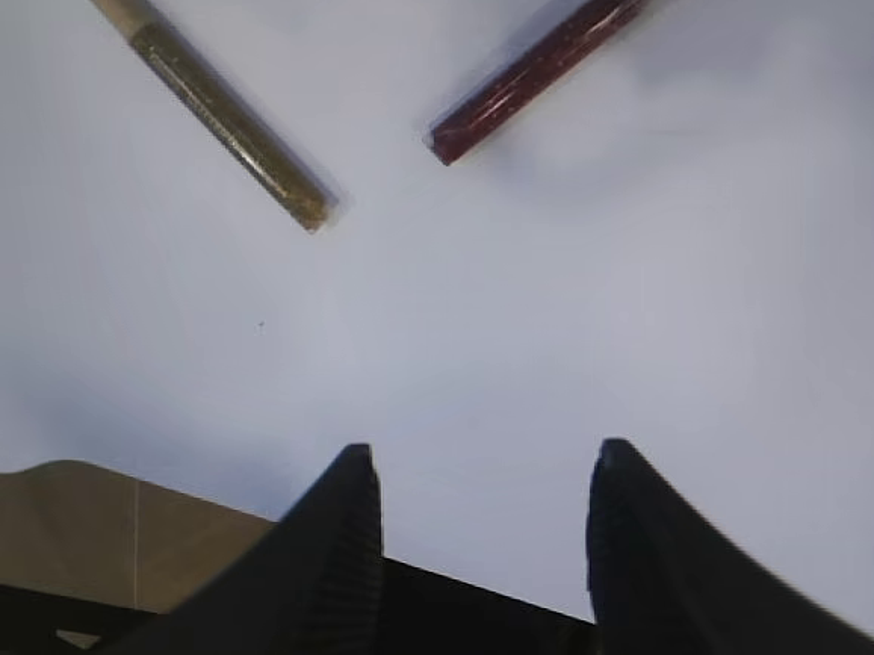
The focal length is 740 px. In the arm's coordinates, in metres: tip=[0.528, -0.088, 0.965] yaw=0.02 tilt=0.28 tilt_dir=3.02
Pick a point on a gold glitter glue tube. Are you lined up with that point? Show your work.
Gold glitter glue tube: pixel (167, 52)
Spot straight below the gripper: (598, 207)
Gap right in the picture ≈ -0.166 m
Gap up in the picture ≈ 0.051 m
Picture right, in the arm's axes = (cos(yaw), sin(yaw)) = (cos(0.02), sin(0.02)) = (1.000, 0.020)
Picture up, in the arm's axes = (-sin(yaw), cos(yaw)) = (-0.020, 1.000)
Move = gap right · picture right + gap up · picture up = -0.166 · (1.000, 0.020) + 0.051 · (-0.020, 1.000) = (-0.167, 0.048) m
Goal = tip + move = (0.528, -0.088) + (-0.167, 0.048) = (0.361, -0.040) m
Length of the move = √((-0.167)² + 0.048²) = 0.174 m
Lined up (within 0.02 m)? 0.174 ≥ 0.02, so no
